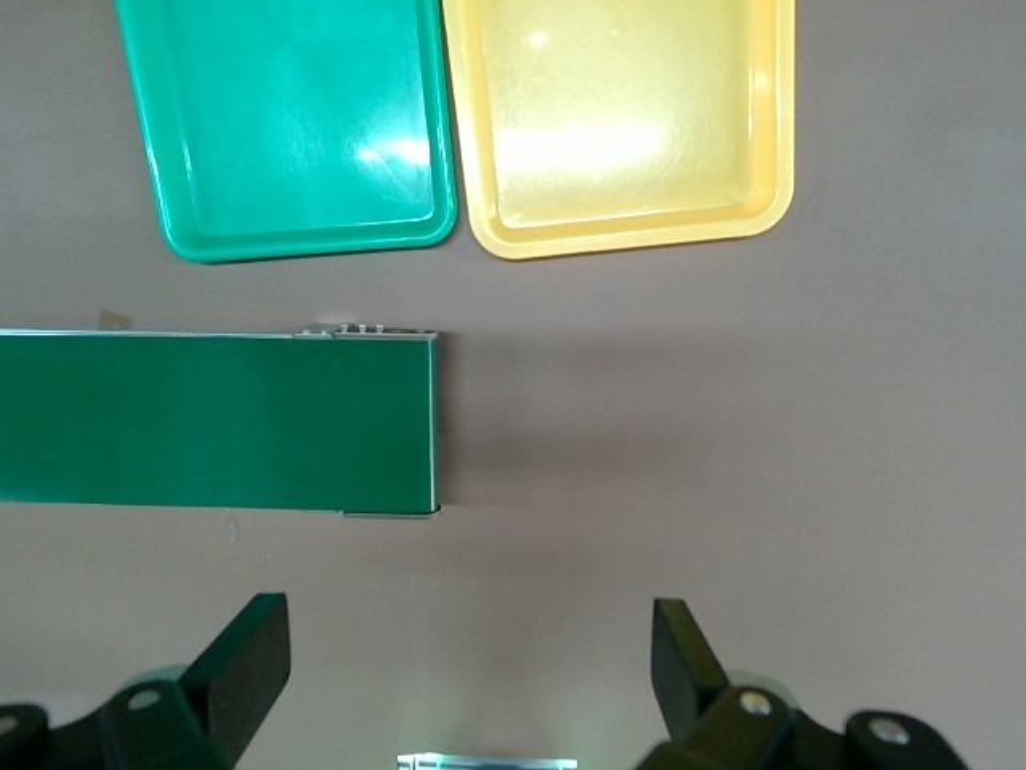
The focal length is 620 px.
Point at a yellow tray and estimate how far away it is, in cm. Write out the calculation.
Location: (626, 124)
Endpoints: (459, 129), (792, 129)
Apparent size = 792 - 459 = 333 px
True size ≈ 26.7 cm
Distance = focal length · true size / apparent size = 620 · 26.7 / 333 = 49.7 cm
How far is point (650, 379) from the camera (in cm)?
56.6
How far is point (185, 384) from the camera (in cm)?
50.8
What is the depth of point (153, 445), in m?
0.521
